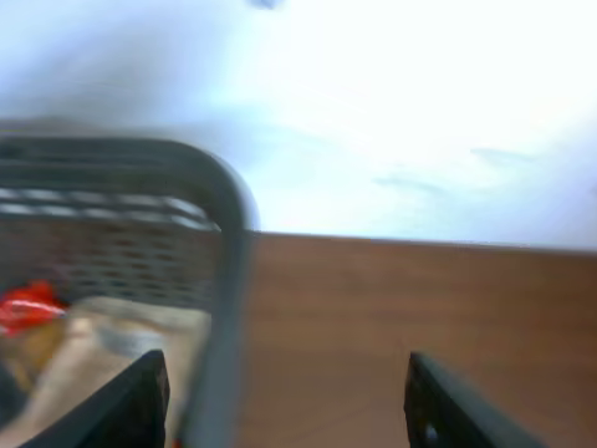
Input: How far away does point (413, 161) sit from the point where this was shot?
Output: around 39.1 cm
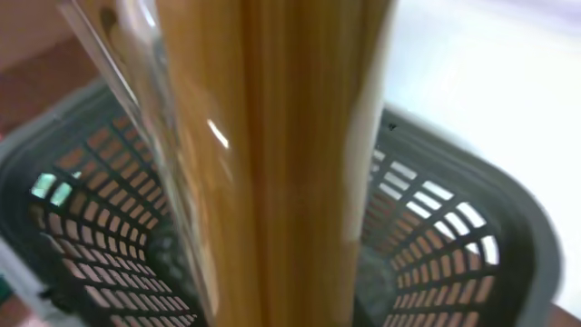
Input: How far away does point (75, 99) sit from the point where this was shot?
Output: around 29.9 cm
